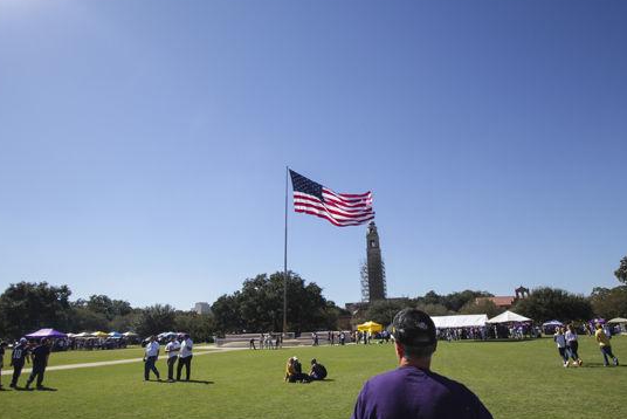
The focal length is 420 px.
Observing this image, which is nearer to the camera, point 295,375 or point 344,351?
point 295,375

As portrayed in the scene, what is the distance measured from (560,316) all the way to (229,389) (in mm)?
76678

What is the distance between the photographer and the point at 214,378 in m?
18.6

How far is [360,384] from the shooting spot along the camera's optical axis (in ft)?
49.5

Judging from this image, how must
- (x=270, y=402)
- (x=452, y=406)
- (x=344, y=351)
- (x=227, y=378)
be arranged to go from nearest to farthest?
(x=452, y=406) < (x=270, y=402) < (x=227, y=378) < (x=344, y=351)

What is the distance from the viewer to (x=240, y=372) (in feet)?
68.4

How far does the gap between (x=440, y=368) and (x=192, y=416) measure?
12398 millimetres

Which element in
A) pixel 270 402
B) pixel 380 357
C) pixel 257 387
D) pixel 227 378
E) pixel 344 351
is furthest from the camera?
pixel 344 351

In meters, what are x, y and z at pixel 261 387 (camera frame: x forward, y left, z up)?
(15.14, 1.86, -6.43)

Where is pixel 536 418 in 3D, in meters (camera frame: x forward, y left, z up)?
(8.72, -4.65, -4.37)

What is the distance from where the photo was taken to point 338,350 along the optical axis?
129 ft

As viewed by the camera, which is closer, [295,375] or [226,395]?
[226,395]

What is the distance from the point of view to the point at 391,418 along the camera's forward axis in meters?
2.35

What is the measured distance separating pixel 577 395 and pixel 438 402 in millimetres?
11570

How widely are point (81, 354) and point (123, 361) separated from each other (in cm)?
2043

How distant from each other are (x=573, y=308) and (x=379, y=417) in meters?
86.4

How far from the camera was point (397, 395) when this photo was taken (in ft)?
7.94

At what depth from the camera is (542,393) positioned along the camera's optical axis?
1161 centimetres

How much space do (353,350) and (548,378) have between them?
2495cm

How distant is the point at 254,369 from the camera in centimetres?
2260

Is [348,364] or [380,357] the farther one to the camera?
[380,357]

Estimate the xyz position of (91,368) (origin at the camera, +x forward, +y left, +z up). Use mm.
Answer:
(26634, 13904, -9994)

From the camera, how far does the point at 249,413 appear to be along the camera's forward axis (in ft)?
34.2
